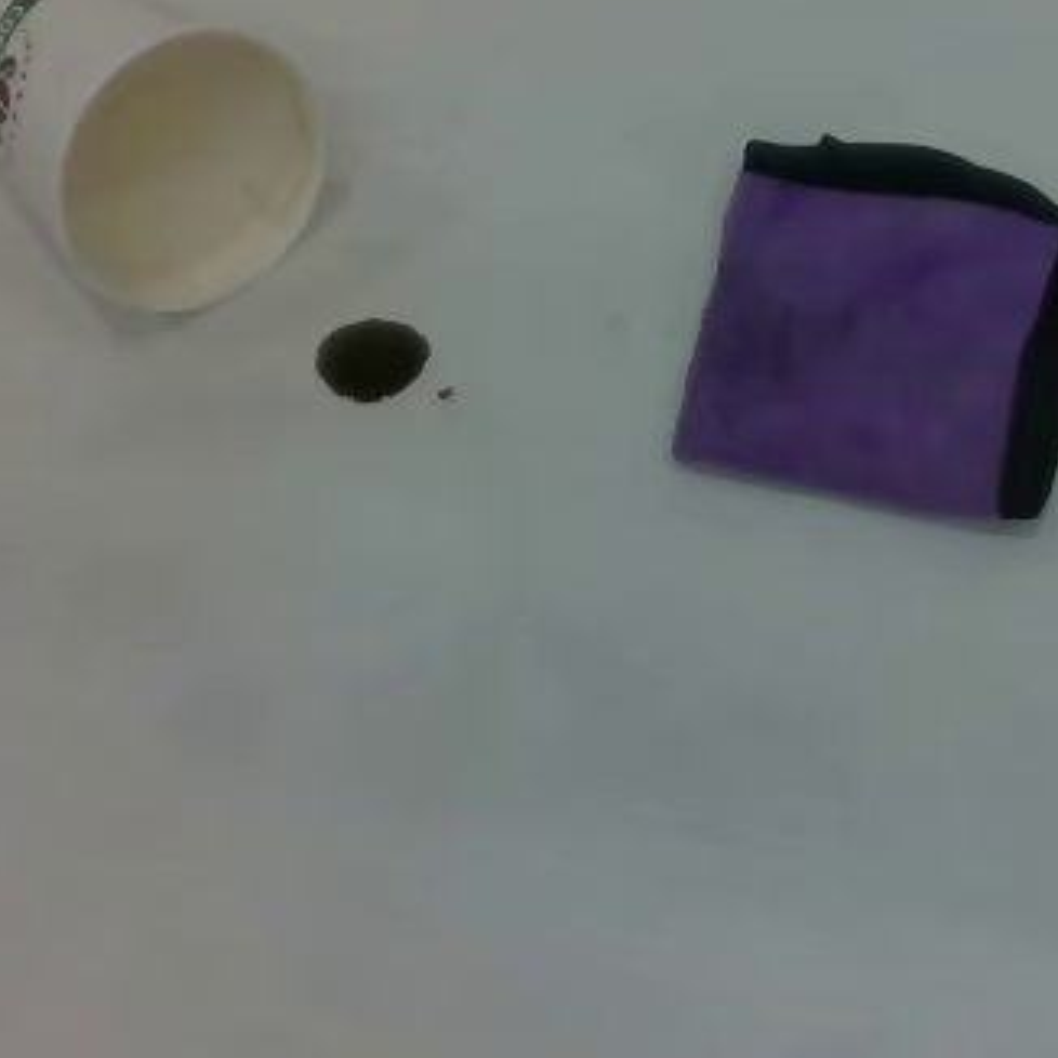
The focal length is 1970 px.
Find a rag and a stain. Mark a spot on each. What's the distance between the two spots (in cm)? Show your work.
Rag: at (884, 339), depth ≈ 58.3 cm
Stain: at (374, 361), depth ≈ 59.8 cm
Offset across the image ≈ 15.4 cm
Depth offset = 59.8 - 58.3 = 1.5 cm
Total distance = sqrt(offset across the image^2 + depth offset^2) = sqrt(15.4^2 + 1.5^2) = 15.5 cm
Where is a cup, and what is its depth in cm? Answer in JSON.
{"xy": [160, 144], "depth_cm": 60.9}
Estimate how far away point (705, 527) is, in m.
0.561
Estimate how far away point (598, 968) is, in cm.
49.3
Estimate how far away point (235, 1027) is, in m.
0.490
